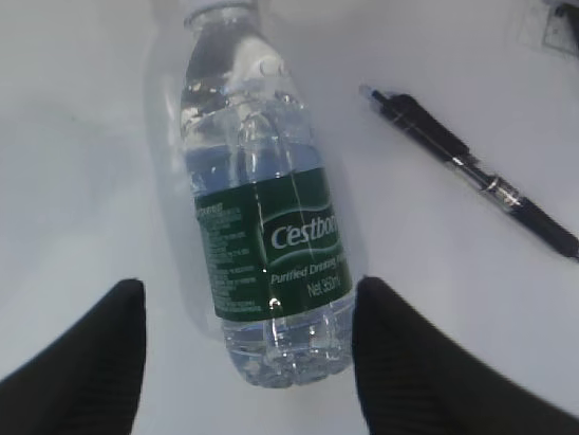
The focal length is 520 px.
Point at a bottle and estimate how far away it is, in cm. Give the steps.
Position in the image: (273, 246)
Opposite edges: (192, 188), (320, 162)
Size in pixels = √((320 - 192)² + (188 - 162)²) = 131 px
True size ≈ 5.5 cm
Distance = focal length × true size / size in pixels = 520 × 5.5 / 131 = 21.8 cm
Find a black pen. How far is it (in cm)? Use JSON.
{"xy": [402, 110], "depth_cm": 26.3}
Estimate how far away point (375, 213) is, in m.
0.27
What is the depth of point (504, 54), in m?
0.28
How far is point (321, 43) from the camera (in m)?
0.27
